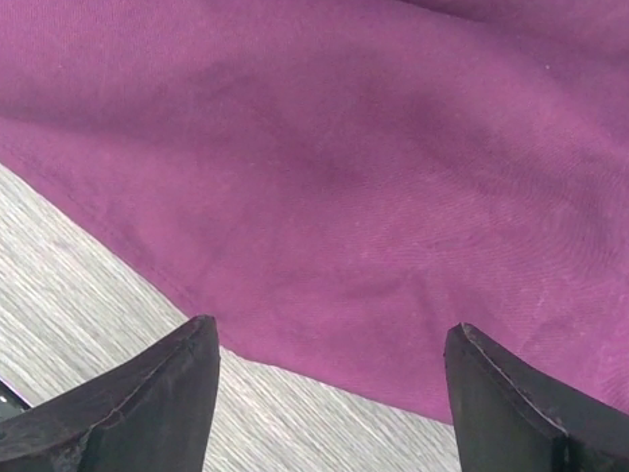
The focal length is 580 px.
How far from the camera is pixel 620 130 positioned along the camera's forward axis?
0.210m

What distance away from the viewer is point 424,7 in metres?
0.250

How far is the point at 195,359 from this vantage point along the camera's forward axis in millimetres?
126

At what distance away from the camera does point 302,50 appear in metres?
0.223

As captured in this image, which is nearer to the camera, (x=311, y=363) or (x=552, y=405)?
(x=552, y=405)

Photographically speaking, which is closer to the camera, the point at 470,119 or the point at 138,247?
the point at 470,119

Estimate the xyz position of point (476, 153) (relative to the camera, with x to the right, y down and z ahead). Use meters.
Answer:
(0.066, -0.033, 0.234)

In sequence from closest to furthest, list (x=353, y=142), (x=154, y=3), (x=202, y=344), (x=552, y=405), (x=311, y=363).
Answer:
1. (x=552, y=405)
2. (x=202, y=344)
3. (x=154, y=3)
4. (x=353, y=142)
5. (x=311, y=363)

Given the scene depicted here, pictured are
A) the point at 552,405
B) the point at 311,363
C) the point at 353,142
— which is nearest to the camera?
the point at 552,405

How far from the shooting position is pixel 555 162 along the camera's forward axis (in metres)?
0.225

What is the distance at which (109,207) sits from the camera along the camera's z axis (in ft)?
0.863

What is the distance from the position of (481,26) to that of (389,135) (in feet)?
0.178

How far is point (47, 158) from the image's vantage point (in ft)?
0.840

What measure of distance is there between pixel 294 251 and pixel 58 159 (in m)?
0.109

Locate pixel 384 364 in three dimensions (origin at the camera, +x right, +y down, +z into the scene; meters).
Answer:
(0.035, 0.064, 0.287)

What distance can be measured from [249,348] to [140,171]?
9.6 cm

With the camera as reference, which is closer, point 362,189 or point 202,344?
point 202,344

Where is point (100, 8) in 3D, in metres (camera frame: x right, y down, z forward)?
(-0.072, -0.077, 0.204)

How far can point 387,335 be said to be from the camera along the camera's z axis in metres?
0.284

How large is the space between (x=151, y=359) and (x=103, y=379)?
1.2cm

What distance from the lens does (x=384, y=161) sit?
0.839 feet

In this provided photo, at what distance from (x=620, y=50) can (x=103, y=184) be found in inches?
9.39

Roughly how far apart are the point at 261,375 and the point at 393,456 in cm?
8.6
